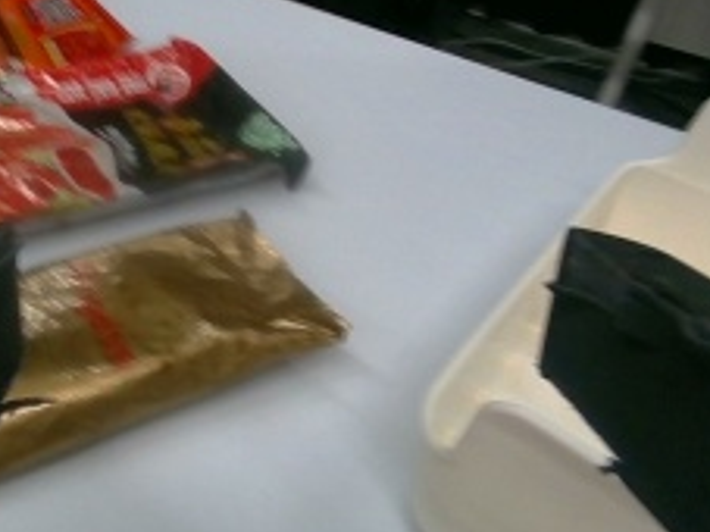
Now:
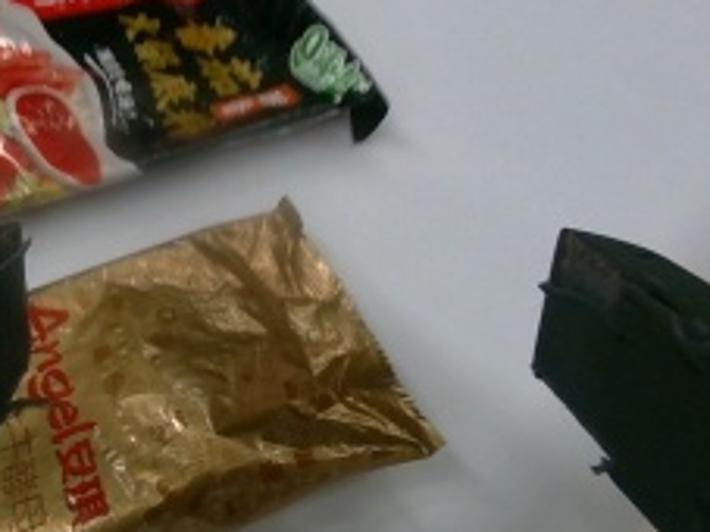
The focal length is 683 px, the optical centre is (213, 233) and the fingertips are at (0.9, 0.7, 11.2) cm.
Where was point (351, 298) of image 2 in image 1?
[289, 267]
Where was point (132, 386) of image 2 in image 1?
[146, 304]
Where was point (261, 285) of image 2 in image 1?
[229, 260]
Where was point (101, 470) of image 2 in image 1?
[129, 346]
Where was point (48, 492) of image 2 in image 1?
[94, 357]
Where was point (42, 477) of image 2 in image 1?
[89, 350]
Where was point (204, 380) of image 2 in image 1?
[193, 301]
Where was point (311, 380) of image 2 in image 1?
[262, 307]
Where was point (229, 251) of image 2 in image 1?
[207, 240]
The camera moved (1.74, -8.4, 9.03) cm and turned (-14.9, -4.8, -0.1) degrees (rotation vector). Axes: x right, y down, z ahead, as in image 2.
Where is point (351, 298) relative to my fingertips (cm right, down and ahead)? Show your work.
Same point in image 1: (289, 267)
Lens distortion: small
Corrected for the turn = (289, 267) rotated by (14.9, 4.8, 0.1) degrees = (350, 87)
Disparity in y = 87 - 298 = -211 px
Pixels from centre = 87 - 233 = -146 px
Depth = (focal length · move down - pixels from centre · move ahead) / disparity = (683 · (-8.4) - (-146) · 9.03) / (-211) = (-5737.2 - (-1318.38)) / (-211) = -4418.82 / (-211) = 20.9 cm
Right of the camera = (x - centre x) · depth / focal length = (351 - 213) · 20.9 / 683 = 4.2 cm
Down from the camera = (y - centre y) · depth / focal length = (298 - 233) · 20.9 / 683 = 2.0 cm
Offset = (right, down, depth) - fingertips = (4.2, 2.0, 20.9) - (0.9, 0.7, 11.2) = (3.3, 1.3, 9.7) cm
Between the fingers? no
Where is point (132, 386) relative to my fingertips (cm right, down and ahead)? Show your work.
Same point in image 1: (146, 304)
Lens distortion: small
Corrected for the turn = (146, 304) rotated by (14.9, 4.8, 0.1) degrees = (204, 125)
Disparity in y = 125 - 386 = -261 px
Pixels from centre = 125 - 233 = -108 px
Depth = (focal length · move down - pixels from centre · move ahead) / disparity = (683 · (-8.4) - (-108) · 9.03) / (-261) = (-5737.2 - (-975.24)) / (-261) = -4761.96 / (-261) = 18.2 cm
Right of the camera = (x - centre x) · depth / focal length = (132 - 213) · 18.2 / 683 = -2.2 cm
Down from the camera = (y - centre y) · depth / focal length = (386 - 233) · 18.2 / 683 = 4.1 cm
Offset = (right, down, depth) - fingertips = (-2.2, 4.1, 18.2) - (0.9, 0.7, 11.2) = (-3.1, 3.4, 7.0) cm
Between the fingers? no
